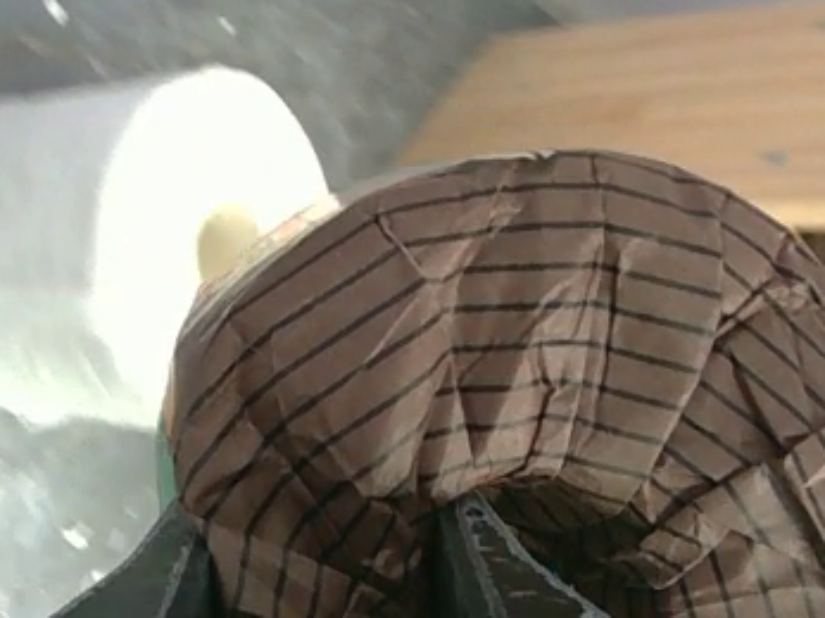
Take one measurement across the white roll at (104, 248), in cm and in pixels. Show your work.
True size ≈ 10.3 cm
Edge pixels: (81, 89), (131, 425)
Size in pixels = √((131 - 81)² + (425 - 89)²) = 340 px
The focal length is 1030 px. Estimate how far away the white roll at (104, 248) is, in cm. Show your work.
Depth = focal length × true size / size in pixels = 1030 × 10.3 / 340 = 31.2 cm
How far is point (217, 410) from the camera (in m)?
0.123
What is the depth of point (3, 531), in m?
0.381
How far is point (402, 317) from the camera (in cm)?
12.4
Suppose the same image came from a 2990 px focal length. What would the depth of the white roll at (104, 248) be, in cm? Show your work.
Depth = focal length × true size / size in pixels = 2990 × 10.3 / 340 = 90.6 cm
